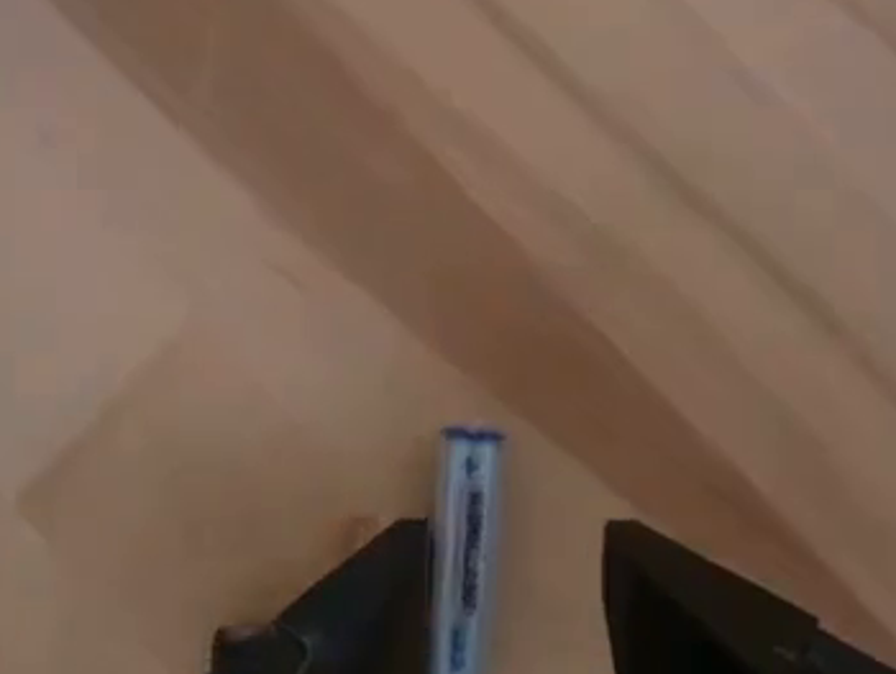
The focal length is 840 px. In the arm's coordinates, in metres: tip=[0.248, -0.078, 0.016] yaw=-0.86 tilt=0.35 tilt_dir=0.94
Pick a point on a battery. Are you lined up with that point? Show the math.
Battery: at (467, 567)
Where the gripper would land: (511, 522)
Offset right in the picture: about -0.007 m
Offset up in the picture: about -0.007 m
Picture right, in the arm's axes = (cos(yaw), sin(yaw)) = (cos(-0.86), sin(-0.86)) = (0.652, -0.758)
Picture up, in the arm's axes = (-sin(yaw), cos(yaw)) = (0.758, 0.652)
Move = offset right * picture right + offset up * picture up = -0.007 * (0.652, -0.758) + (-0.007) * (0.758, 0.652) = (-0.010, 0.001) m
Target = tip + move = (0.248, -0.078) + (-0.010, 0.001) = (0.238, -0.077) m
Length of the move = sqrt((-0.010)^2 + 0.001^2) = 0.010 m
Lined up (within 0.02 m)? 0.010 < 0.02, so yes
